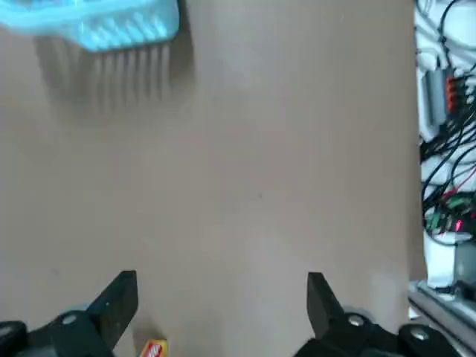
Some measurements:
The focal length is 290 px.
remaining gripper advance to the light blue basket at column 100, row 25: 22 cm
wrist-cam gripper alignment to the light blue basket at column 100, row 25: 17 cm to the left, then 22 cm up
